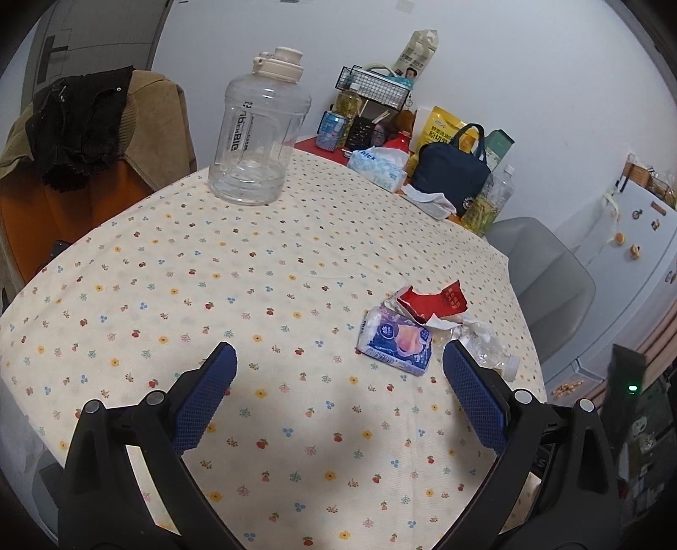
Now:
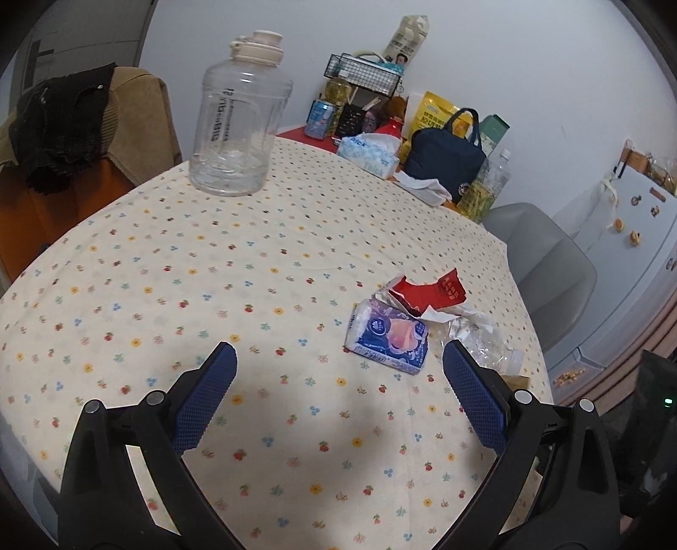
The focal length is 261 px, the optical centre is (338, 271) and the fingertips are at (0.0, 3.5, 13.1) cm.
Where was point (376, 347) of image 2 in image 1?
[385, 350]
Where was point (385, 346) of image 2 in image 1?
[394, 348]
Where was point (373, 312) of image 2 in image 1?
[382, 318]
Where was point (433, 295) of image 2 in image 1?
[436, 304]
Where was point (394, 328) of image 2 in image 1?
[401, 333]
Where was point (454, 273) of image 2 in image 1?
[456, 284]
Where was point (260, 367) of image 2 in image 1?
[281, 365]
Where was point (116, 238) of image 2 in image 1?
[140, 240]
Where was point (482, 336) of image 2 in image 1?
[481, 343]
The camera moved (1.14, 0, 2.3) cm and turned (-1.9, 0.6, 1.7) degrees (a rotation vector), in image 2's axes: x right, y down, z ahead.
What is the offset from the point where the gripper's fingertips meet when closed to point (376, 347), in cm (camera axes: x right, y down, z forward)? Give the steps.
Match in image 1: (385, 350)
Lens distortion: small
Without the rotation = (385, 350) rotated by (1.9, -0.6, -1.7) degrees = (384, 339)
Shift in x = 384 - 376 = 8 px, too small to triangulate
Depth ≈ 20.9 cm
Right of the camera ≈ 3.2 cm
Down from the camera ≈ 6.4 cm
Offset = (right, down, depth) - fingertips = (3.2, 6.4, 20.9) - (0.0, 3.5, 13.1) = (3.2, 2.9, 7.8) cm
Between the fingers? no
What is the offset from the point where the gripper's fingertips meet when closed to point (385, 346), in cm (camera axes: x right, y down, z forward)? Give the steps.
Match in image 1: (394, 348)
Lens distortion: small
Without the rotation = (394, 348) rotated by (1.9, -0.6, -1.7) degrees = (393, 337)
Shift in y = 337 - 346 = -9 px, too small to triangulate
Depth ≈ 21.1 cm
Right of the camera ≈ 4.0 cm
Down from the camera ≈ 6.3 cm
Offset = (right, down, depth) - fingertips = (4.0, 6.3, 21.1) - (0.0, 3.5, 13.1) = (4.0, 2.8, 8.0) cm
Between the fingers? no
